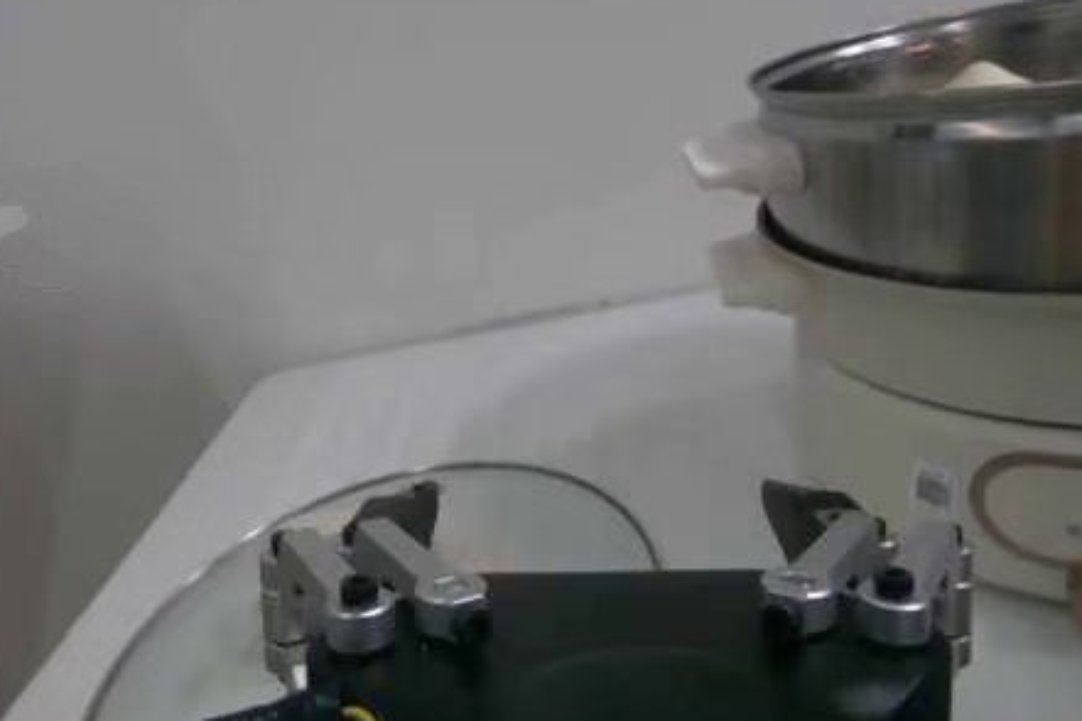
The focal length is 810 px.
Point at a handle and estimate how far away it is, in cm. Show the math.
Location: (744, 160)
Edge pixels: (685, 158), (801, 158)
Span in the image = 801 − 685 = 116 px
True span ≈ 5.3 cm
Distance from the camera = focal length × true span ÷ span in the image = 810 × 5.3 ÷ 116 = 37.0 cm
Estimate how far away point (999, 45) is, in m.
0.478
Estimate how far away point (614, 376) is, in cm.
62.2
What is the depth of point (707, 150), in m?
0.375
